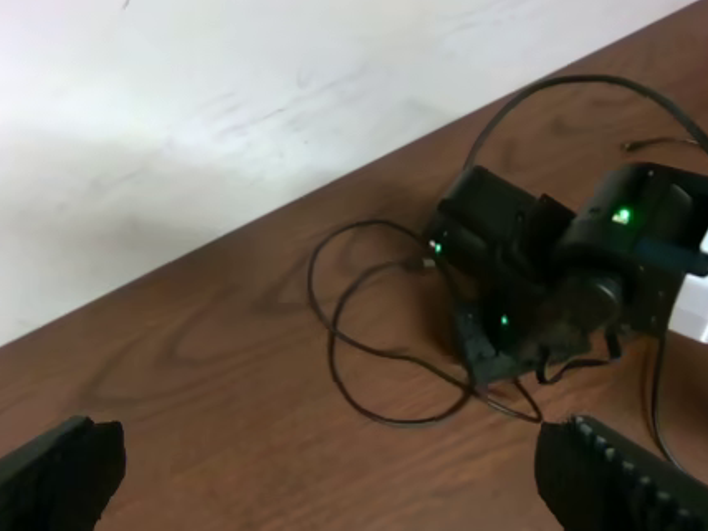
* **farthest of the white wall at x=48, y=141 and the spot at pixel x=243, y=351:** spot at pixel x=243, y=351
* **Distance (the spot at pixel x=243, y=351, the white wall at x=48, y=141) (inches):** 10.3
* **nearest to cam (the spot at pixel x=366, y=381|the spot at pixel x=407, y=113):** spot at pixel x=366, y=381
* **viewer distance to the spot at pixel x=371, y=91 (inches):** 22.2
